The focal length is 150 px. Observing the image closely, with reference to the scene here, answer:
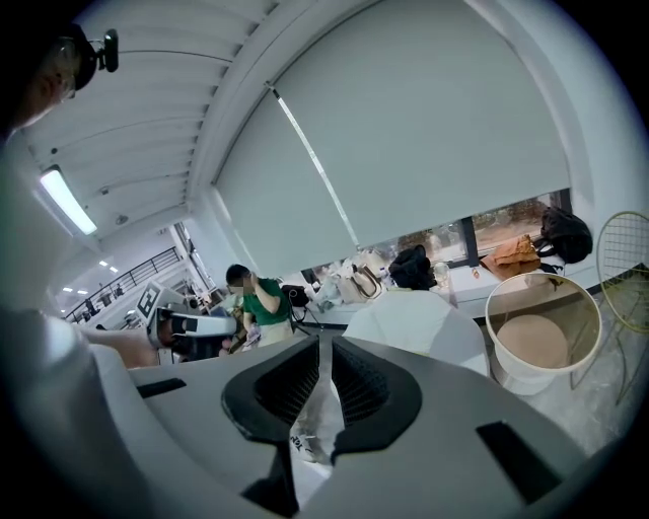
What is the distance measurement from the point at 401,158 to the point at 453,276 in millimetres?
880

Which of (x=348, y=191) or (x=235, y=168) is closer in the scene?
(x=348, y=191)

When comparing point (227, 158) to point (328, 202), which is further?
point (227, 158)

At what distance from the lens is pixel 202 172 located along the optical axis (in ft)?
5.24

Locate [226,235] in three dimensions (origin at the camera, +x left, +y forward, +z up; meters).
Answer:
(1.456, 1.990, 0.364)

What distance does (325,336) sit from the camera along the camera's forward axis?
1.59m

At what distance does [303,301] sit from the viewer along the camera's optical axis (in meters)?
1.67

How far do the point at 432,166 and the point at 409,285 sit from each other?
30.76 inches

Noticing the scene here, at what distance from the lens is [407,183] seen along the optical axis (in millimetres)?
861

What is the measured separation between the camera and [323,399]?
104.1cm

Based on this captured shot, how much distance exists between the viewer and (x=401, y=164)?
0.82m

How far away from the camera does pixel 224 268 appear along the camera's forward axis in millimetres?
2455

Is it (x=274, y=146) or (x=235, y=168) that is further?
(x=235, y=168)

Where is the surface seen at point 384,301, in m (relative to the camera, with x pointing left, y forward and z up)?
(-0.359, 0.896, -0.253)

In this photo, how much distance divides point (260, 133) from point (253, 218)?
0.97 meters

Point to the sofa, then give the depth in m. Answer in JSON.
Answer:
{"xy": [416, 319], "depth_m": 0.746}

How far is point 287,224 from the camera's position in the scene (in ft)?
5.02

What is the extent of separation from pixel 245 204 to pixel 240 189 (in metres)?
0.20
